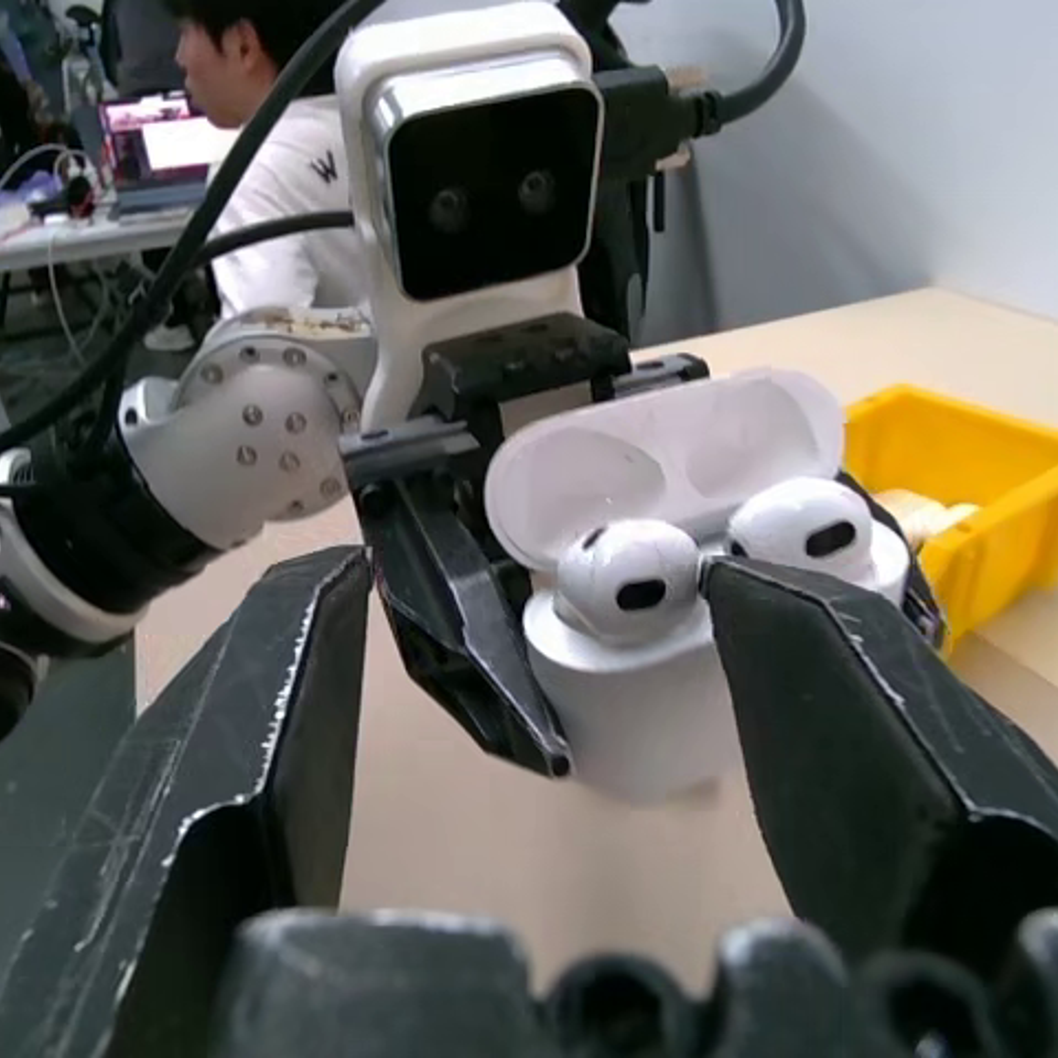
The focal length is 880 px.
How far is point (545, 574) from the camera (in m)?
0.13
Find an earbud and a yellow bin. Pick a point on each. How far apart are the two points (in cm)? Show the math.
Earbud: at (629, 578), depth ≈ 11.1 cm
Yellow bin: at (922, 441), depth ≈ 48.4 cm
Offset in the image plane ≈ 23.4 cm
Depth offset = 48.4 − 11.1 = 37.3 cm
Total distance = √(offset in the image plane² + depth offset²) = √(23.4² + 37.3²) = 44.0 cm
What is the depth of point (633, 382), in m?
0.17
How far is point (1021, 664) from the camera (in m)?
0.39
